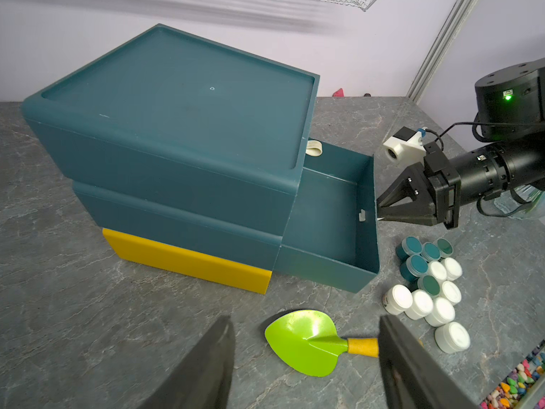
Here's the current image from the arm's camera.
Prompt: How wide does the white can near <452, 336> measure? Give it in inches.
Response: 1.8 in

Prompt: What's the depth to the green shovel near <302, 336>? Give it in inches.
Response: 12.6 in

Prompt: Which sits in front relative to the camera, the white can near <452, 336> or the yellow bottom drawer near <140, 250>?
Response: The yellow bottom drawer

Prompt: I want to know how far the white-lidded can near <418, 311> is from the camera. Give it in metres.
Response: 0.360 m

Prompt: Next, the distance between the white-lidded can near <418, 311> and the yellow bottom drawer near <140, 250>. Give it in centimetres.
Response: 38.8 cm

